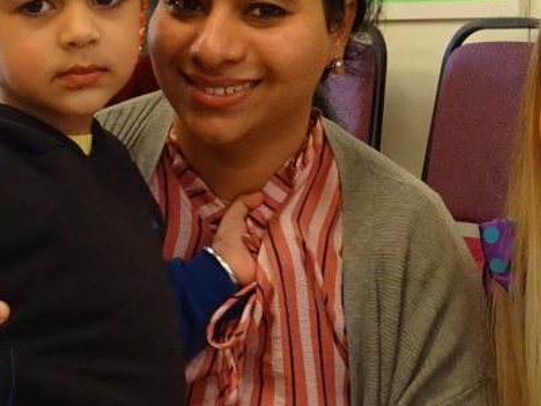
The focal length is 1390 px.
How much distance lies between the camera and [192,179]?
1595mm

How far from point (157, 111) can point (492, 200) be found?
5.70 feet

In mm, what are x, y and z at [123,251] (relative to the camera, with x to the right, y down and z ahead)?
(-138, 45, 1293)

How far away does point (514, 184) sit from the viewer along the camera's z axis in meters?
1.53

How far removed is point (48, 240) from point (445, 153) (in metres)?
2.25

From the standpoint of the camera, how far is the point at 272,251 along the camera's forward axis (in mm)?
1518

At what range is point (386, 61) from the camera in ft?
12.0

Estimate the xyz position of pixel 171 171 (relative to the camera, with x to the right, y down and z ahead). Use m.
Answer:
(-0.12, -0.04, 1.61)

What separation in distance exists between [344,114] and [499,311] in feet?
7.19

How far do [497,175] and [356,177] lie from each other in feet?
5.76

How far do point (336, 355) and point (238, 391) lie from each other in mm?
115

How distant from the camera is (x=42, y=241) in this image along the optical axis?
126cm

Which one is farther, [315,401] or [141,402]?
[315,401]

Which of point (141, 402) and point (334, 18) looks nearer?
point (141, 402)

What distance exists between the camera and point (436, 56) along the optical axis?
3808mm

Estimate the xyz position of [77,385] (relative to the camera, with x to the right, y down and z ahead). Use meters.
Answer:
(-0.17, 0.16, 1.24)

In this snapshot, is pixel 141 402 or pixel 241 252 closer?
pixel 141 402

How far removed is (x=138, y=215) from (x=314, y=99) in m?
0.55

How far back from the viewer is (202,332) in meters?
1.45

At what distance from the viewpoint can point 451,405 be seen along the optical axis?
59.5 inches

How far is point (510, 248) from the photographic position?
4.94 feet
